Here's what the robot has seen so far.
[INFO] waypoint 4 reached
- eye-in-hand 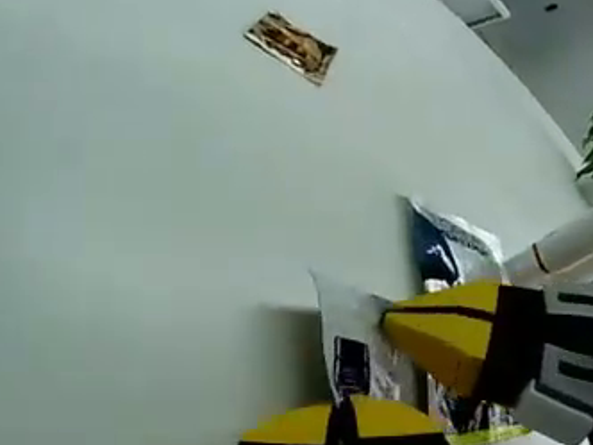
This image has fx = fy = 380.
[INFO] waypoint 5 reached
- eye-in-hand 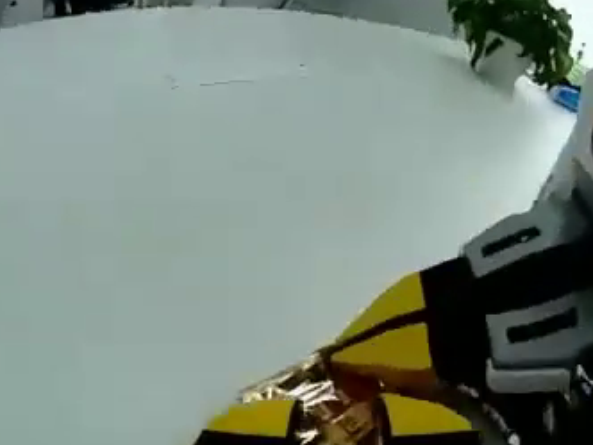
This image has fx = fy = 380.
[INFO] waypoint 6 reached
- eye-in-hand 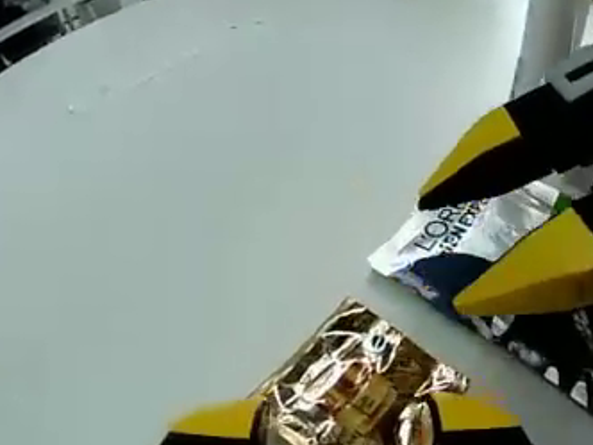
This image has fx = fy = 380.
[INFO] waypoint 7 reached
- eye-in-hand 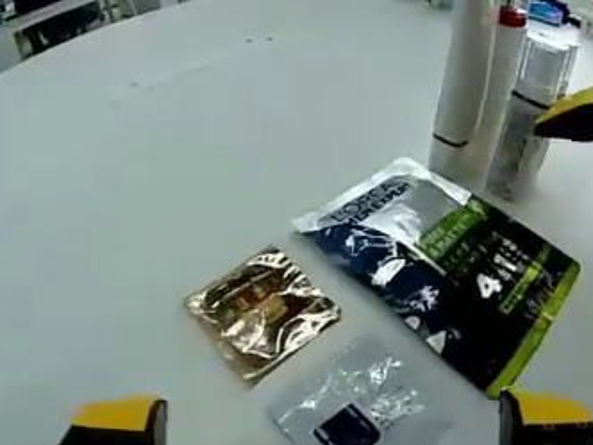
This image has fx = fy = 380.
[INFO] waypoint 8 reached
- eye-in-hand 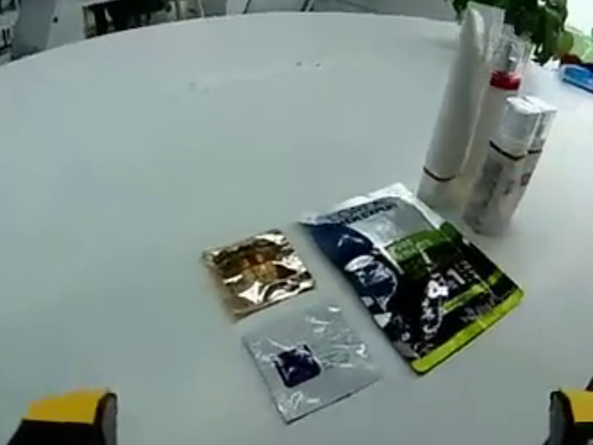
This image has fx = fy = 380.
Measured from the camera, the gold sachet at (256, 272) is 26.7 cm away.
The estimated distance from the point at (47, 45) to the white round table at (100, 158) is 168.6 cm.
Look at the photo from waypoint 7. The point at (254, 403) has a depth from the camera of 16.0 cm.
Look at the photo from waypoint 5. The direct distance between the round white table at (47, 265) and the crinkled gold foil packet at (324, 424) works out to 16.4 cm.
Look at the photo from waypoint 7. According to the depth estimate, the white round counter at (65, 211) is 26.6 cm from the camera.
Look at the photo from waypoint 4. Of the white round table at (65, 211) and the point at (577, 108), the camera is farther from the point at (577, 108).
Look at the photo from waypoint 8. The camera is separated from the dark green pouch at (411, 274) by 26.7 cm.
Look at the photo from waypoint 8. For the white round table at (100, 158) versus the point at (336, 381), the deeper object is the white round table at (100, 158).
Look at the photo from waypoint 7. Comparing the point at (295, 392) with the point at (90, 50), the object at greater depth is the point at (90, 50).
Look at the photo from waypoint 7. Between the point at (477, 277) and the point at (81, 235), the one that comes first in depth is the point at (477, 277).
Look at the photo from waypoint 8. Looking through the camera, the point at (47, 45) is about 142.7 cm away.
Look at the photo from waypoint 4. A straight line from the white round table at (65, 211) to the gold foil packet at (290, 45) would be 20.3 cm long.
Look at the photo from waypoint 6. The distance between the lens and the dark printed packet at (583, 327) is 12.9 cm.
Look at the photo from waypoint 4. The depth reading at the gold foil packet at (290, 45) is 25.6 cm.
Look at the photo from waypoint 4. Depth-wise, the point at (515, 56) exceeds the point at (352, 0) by 222.8 cm.
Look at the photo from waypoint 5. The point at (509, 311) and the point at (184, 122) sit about 29.6 cm from each other.
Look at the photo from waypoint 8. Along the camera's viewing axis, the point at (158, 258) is 27.1 cm out.
